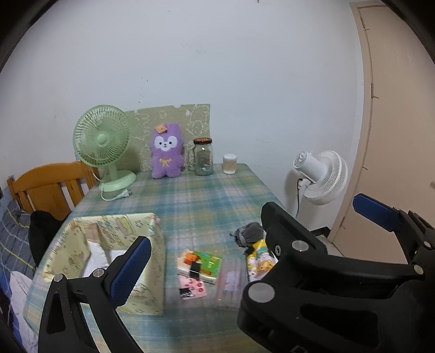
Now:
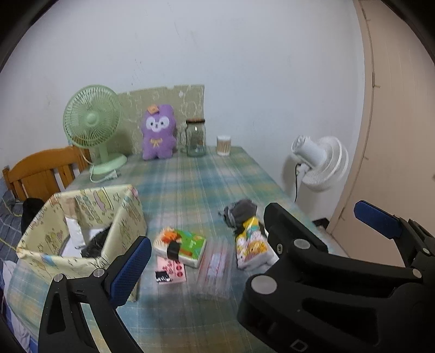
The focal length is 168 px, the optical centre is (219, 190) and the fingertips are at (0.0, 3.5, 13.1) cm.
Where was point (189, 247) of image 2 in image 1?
[208, 267]
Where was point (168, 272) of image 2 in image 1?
[191, 288]
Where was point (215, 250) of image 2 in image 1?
[230, 268]
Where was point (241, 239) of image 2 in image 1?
[251, 258]
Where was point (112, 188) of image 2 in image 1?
[134, 215]
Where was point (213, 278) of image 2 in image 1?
[230, 293]
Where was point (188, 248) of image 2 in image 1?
[207, 267]
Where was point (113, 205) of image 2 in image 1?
[135, 230]
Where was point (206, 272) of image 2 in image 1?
[223, 288]
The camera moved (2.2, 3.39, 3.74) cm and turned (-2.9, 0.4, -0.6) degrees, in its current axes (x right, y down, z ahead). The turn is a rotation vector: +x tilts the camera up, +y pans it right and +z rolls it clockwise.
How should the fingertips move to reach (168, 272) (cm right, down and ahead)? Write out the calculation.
Same point in image 1: (191, 288)
Lens distortion: significant, but it mostly cancels in the depth
With the camera's turn undone = (191, 288) rotated by (2.9, -0.4, 0.6) degrees = (190, 277)
Parallax in x = 190 - 168 = 22 px
Pixels from centre = 190 - 219 = -29 px
Depth = (focal length · move right - pixels from centre · move ahead) / parallax = (168 · 2.2 - (-29) · 3.74) / 22 = (369.6 - (-108.46)) / 22 = 478.06 / 22 = 21.7 cm
Right of the camera ≈ -7.4 cm
Down from the camera ≈ 12.1 cm
From the fingertips = (right, down, depth) - fingertips = (-7.4, 12.1, 21.7) - (0.0, 3.5, 13.1) = (-7.4, 8.6, 8.6) cm
If I closed now, would that point be between the fingertips? no
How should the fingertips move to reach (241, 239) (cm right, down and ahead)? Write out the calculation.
Same point in image 1: (251, 258)
Lens distortion: too large to triangulate
Estimated depth ≈ 25.3 cm
Right of the camera ≈ 3.4 cm
Down from the camera ≈ 7.7 cm
From the fingertips = (right, down, depth) - fingertips = (3.4, 7.7, 25.3) - (0.0, 3.5, 13.1) = (3.4, 4.2, 12.2) cm
If I closed now, would that point be between the fingertips? no
